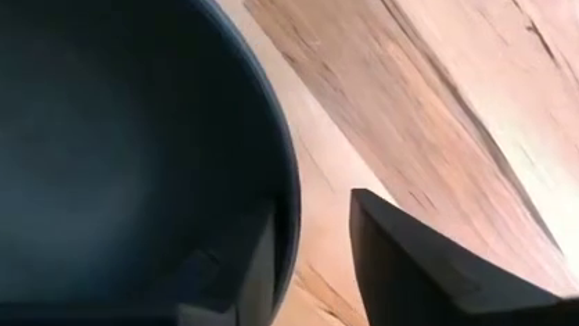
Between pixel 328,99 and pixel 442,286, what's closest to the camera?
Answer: pixel 442,286
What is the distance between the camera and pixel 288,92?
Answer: approximately 16.3 centimetres
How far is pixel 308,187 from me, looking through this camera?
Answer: approximately 18.3 centimetres
